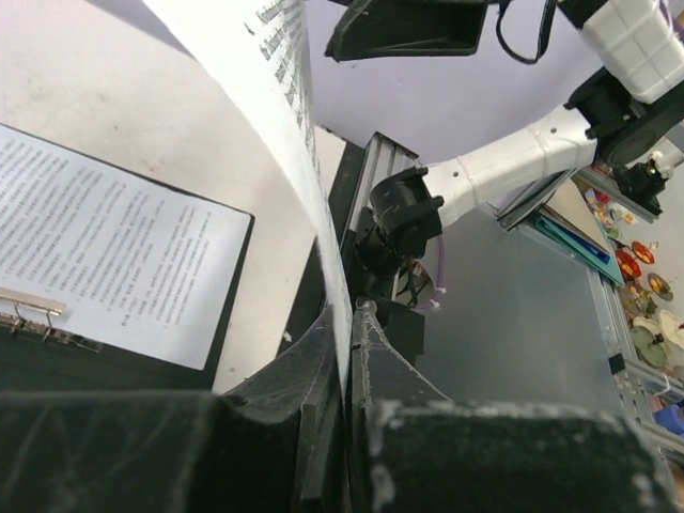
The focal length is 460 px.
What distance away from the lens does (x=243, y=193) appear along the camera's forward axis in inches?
24.18

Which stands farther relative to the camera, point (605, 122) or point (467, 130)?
point (467, 130)

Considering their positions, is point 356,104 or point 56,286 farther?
point 356,104

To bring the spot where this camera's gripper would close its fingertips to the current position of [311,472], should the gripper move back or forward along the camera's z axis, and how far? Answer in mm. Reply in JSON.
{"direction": "back", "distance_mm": 86}

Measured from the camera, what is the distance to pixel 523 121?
2.528ft

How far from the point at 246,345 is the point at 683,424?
2.478 ft

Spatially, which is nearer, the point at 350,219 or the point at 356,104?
the point at 350,219

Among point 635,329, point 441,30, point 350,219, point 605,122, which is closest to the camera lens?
point 441,30

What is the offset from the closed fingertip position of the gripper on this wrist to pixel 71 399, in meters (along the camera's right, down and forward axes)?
(-0.023, -0.008, -0.114)

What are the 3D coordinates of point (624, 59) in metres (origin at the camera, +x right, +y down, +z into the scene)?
(0.255, -0.178, 0.401)

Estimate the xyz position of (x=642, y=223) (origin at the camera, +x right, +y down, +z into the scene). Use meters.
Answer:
(1.809, -0.196, 2.666)

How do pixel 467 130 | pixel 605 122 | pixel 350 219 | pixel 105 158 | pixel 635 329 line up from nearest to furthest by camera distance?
pixel 605 122 < pixel 105 158 < pixel 350 219 < pixel 467 130 < pixel 635 329

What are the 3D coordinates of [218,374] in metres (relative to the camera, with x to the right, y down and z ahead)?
(-0.120, 0.116, 0.458)

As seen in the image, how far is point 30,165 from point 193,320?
0.780 ft

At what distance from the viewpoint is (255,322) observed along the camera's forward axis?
51.1cm

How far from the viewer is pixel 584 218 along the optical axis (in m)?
1.030

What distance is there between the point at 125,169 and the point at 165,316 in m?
0.200

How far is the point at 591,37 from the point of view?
0.371m

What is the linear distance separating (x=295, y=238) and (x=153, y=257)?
0.179 meters

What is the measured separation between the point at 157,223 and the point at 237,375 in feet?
0.639

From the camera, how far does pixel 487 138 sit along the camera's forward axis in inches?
31.80

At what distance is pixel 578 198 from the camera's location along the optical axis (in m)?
1.100

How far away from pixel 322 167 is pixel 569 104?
1.192 ft

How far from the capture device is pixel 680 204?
8.438ft

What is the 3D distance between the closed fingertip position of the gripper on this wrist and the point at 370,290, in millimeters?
460

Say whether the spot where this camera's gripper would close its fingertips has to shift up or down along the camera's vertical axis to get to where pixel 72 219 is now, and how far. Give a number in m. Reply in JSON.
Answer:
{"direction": "up", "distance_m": 0.056}

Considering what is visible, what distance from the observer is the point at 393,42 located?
0.691 ft
